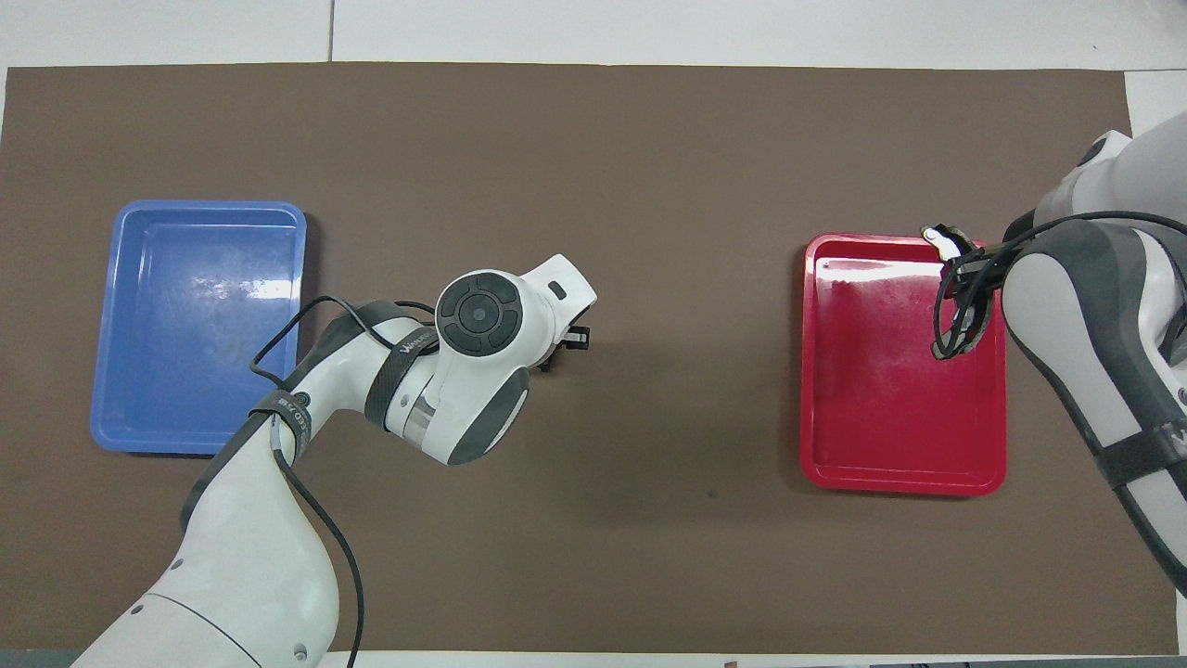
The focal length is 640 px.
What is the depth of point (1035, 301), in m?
0.421
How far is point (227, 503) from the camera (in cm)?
41.1
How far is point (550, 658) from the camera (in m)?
0.814
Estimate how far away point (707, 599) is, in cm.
81.9
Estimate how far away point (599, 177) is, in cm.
88.3
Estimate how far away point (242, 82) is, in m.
0.897
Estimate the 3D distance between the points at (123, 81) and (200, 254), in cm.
28.8
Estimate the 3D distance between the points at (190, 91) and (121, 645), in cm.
82.0
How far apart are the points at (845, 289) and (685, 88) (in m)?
0.355
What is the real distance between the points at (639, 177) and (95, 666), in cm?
74.9
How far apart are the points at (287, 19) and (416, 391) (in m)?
0.687
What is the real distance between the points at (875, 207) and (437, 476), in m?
0.699
